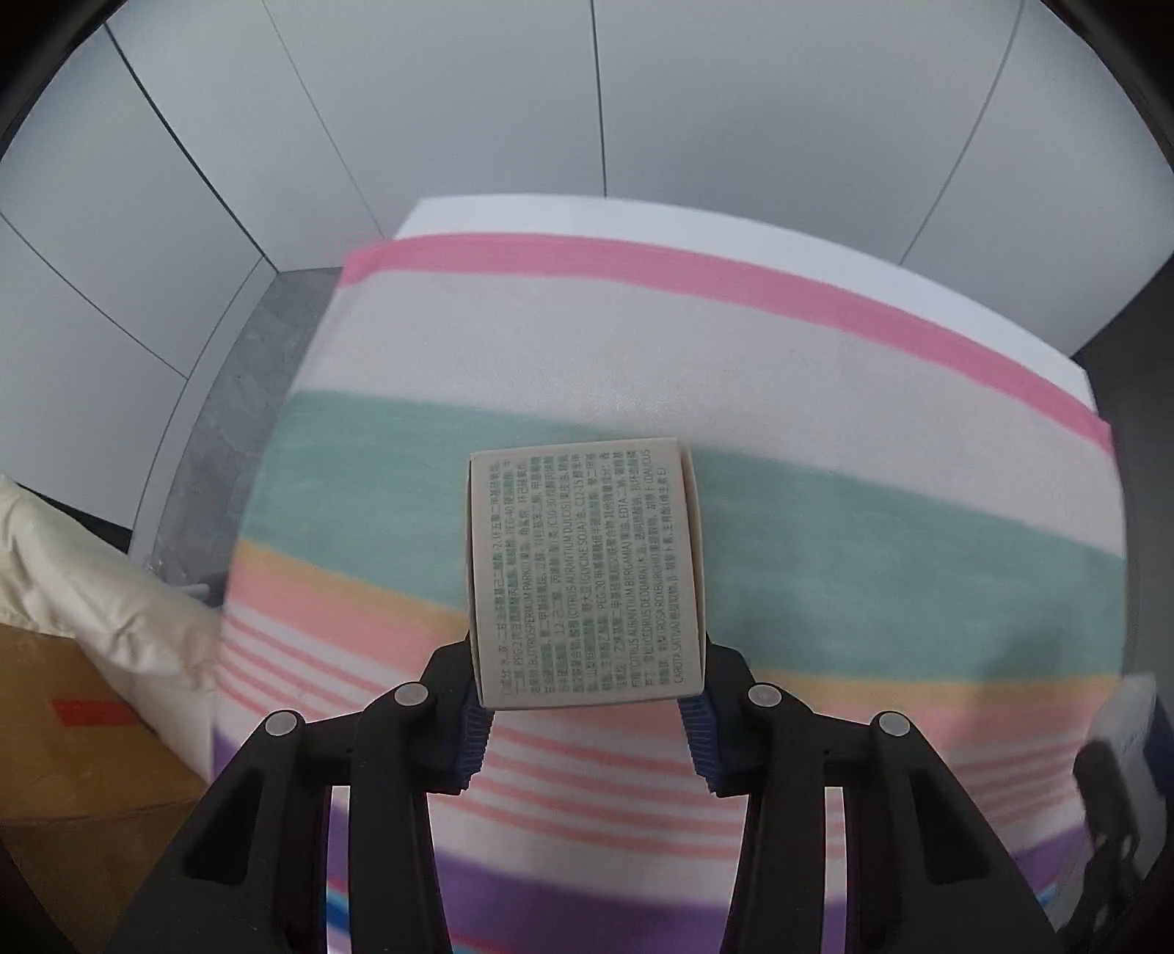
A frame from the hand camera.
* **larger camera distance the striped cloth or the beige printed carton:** The striped cloth.
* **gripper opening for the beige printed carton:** 4.5 cm.
